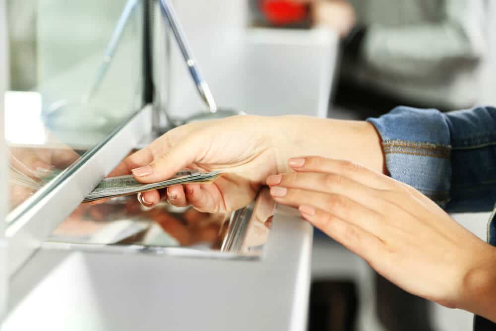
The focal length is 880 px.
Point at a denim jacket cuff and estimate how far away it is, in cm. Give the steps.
Location: (417, 150)
Endpoints: (396, 107), (446, 203)
Span in pixels = sqrt((446 - 396)^2 + (203 - 107)^2) = 108 px
Actual span: about 8.8 cm
Distance = focal length * actual span / span in pixels = 880 * 8.8 / 108 = 71.7 cm
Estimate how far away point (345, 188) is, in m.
0.60
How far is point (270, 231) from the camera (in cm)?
57.0
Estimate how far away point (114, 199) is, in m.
0.62
